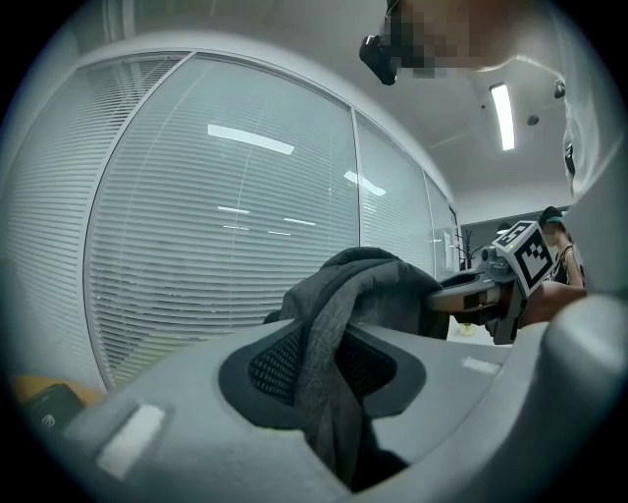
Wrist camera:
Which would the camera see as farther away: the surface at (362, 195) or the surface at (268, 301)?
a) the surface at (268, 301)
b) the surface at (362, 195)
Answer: b
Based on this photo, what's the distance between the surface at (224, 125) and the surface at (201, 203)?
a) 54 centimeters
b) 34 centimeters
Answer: b
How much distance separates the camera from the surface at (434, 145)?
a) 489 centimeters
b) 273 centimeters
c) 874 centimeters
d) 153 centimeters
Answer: d
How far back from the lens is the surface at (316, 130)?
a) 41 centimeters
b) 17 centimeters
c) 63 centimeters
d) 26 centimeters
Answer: c
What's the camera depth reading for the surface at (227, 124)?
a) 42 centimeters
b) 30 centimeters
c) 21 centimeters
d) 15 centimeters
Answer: a
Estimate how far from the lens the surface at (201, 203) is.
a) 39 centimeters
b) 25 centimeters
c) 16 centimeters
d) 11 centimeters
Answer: a
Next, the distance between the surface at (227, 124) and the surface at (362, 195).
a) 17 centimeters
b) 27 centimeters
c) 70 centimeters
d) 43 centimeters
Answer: c
